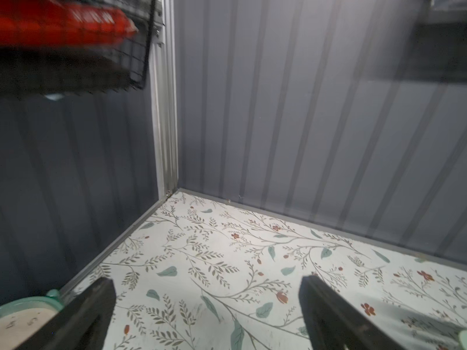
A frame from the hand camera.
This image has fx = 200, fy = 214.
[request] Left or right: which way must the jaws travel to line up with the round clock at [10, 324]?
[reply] Left.
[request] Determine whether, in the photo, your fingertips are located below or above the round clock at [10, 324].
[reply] Above.
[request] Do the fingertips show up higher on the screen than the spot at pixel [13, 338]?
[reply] Yes.
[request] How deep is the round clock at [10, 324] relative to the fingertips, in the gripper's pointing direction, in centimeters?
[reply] 6.3 cm.
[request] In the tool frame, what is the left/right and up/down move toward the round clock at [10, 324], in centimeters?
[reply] Left by 21.9 cm, down by 15.3 cm.
